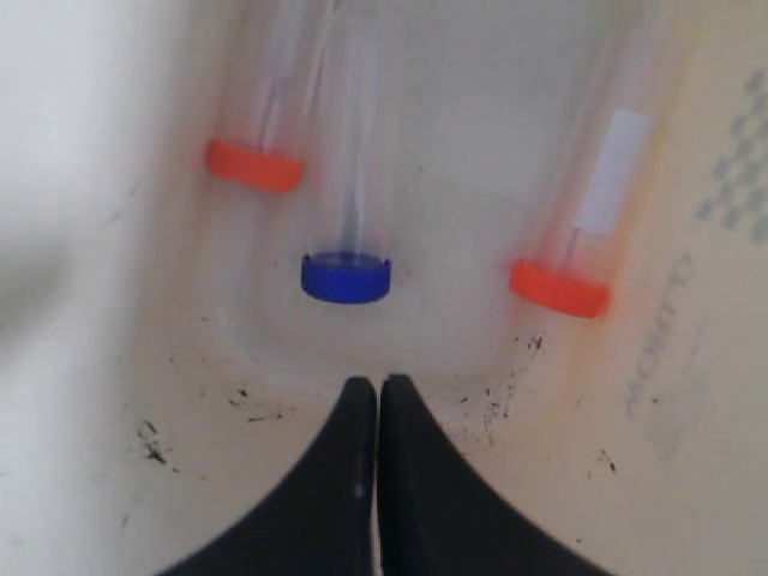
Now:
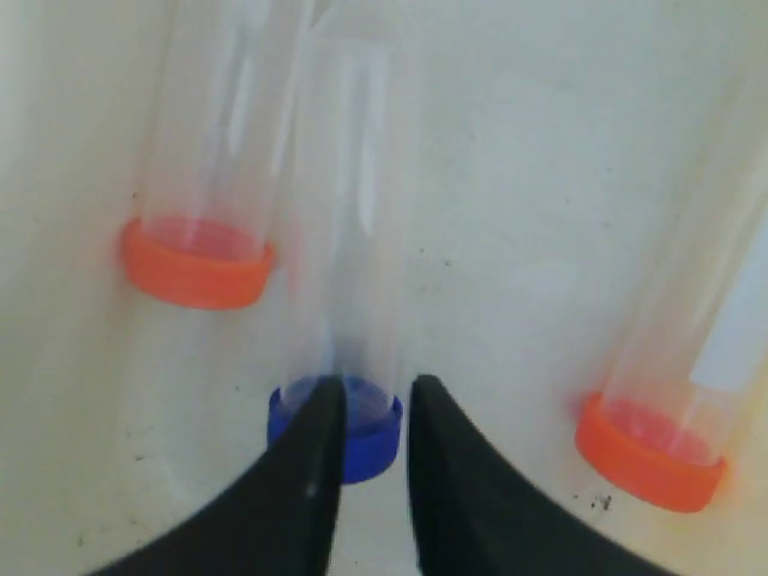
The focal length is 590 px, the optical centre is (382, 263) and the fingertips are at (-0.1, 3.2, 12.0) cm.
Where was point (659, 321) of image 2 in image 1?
[561, 196]
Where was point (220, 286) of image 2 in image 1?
[273, 171]
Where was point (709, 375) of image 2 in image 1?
[591, 223]
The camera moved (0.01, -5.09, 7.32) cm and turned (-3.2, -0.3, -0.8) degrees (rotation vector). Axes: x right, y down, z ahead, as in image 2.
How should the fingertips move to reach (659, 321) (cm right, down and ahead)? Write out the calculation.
Same point in image 1: (561, 196)
Lens distortion: small
Corrected for the turn = (561, 196) rotated by (3.2, 0.3, 0.8) degrees = (567, 165)
Disparity in y = 165 - 321 = -156 px
Pixels from centre = 165 - 263 = -98 px
Depth = (focal length * move down - pixels from centre * move ahead) / disparity = (590 * (-5.09) - (-98) * 7.32) / (-156) = (-3003.1 - (-717.36)) / (-156) = -2285.74 / (-156) = 14.7 cm
Right of the camera = (x - centre x) * depth / focal length = (659 - 382) * 14.7 / 590 = 6.9 cm
Down from the camera = (y - centre y) * depth / focal length = (321 - 263) * 14.7 / 590 = 1.4 cm
From the fingertips = (right, down, depth) - fingertips = (6.9, 1.4, 14.7) - (-0.1, 3.2, 12.0) = (7.0, -1.8, 2.7) cm
Would closing now pinch that exact spot? no
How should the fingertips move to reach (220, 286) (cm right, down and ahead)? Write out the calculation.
Same point in image 1: (273, 171)
Lens distortion: small
Corrected for the turn = (273, 171) rotated by (3.2, 0.3, 0.8) degrees = (277, 136)
Disparity in y = 136 - 286 = -150 px
Pixels from centre = 136 - 263 = -127 px
Depth = (focal length * move down - pixels from centre * move ahead) / disparity = (590 * (-5.09) - (-127) * 7.32) / (-150) = (-3003.1 - (-929.64)) / (-150) = -2073.46 / (-150) = 13.8 cm
Right of the camera = (x - centre x) * depth / focal length = (220 - 382) * 13.8 / 590 = -3.8 cm
Down from the camera = (y - centre y) * depth / focal length = (286 - 263) * 13.8 / 590 = 0.5 cm
From the fingertips = (right, down, depth) - fingertips = (-3.8, 0.5, 13.8) - (-0.1, 3.2, 12.0) = (-3.7, -2.7, 1.8) cm
Would closing now pinch that exact spot? no
